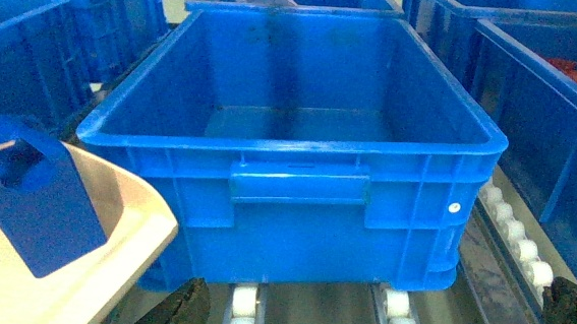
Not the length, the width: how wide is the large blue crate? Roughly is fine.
30 cm.
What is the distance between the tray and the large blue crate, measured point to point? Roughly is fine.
15 cm.
